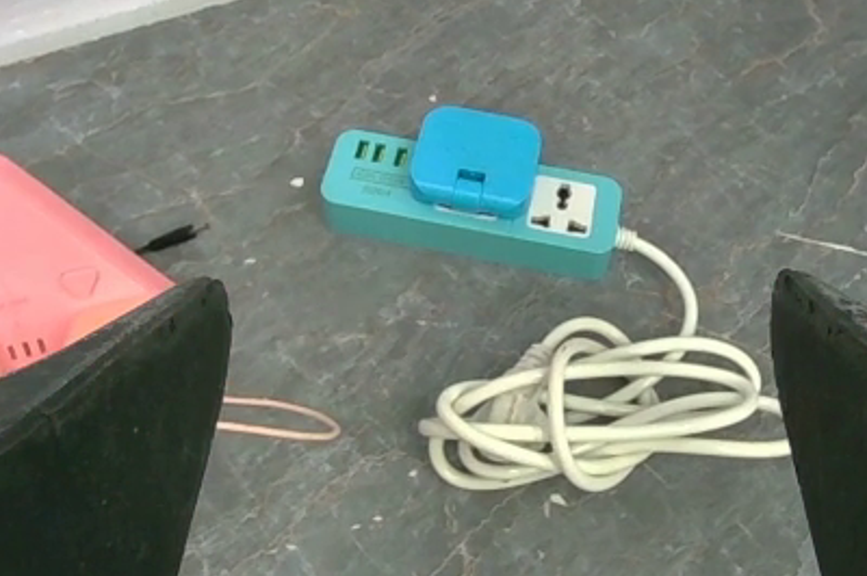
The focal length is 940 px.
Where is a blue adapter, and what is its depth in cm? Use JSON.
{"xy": [458, 193], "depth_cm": 48.2}
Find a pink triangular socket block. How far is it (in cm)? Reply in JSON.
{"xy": [24, 269], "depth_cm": 41.3}
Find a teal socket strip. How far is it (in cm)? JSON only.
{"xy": [553, 241], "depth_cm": 48.9}
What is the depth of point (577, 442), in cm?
42.9
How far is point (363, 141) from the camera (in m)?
0.514
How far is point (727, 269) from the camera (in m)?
0.523
